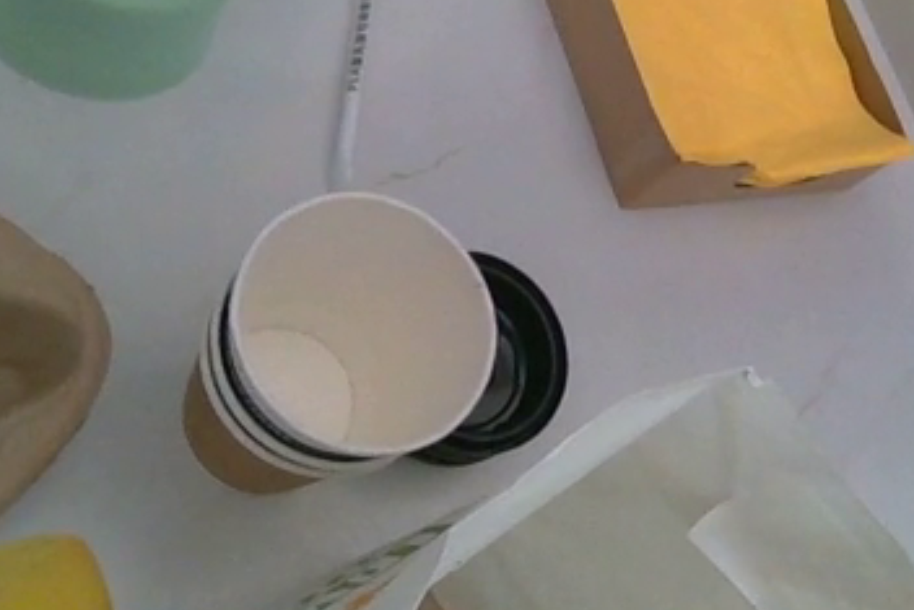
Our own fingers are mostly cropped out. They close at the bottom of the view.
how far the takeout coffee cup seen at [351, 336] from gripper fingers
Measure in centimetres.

That's about 33.5 centimetres.

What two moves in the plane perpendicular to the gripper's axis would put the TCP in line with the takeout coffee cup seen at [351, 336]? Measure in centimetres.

Move the gripper 10.3 centimetres left and 15.4 centimetres down.

